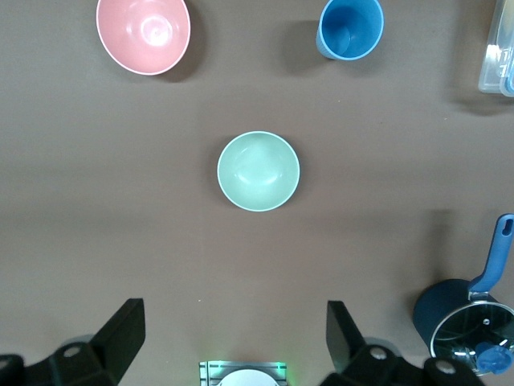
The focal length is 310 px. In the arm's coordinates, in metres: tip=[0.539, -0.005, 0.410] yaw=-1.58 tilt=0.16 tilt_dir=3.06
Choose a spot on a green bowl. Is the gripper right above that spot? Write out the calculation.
Green bowl: pixel (258, 165)
Spot straight below the gripper: (253, 165)
Error right in the image ~ 0.009 m
Error up in the image ~ 0.000 m
Image right, in the arm's axes = (cos(yaw), sin(yaw)) = (cos(-1.58), sin(-1.58)) = (-0.009, -1.000)
Image up, in the arm's axes = (-sin(yaw), cos(yaw)) = (1.000, -0.009)
Move = error right * image right + error up * image up = 0.009 * (-0.009, -1.000) + 0.000 * (1.000, -0.009) = (0.000, -0.009) m
New position = tip + move = (0.539, -0.005) + (0.000, -0.009) = (0.539, -0.014) m
Length of the move = sqrt(0.000**2 + (-0.009)**2) = 0.009 m
Lined up (within 0.02 m)? 0.009 < 0.02, so yes
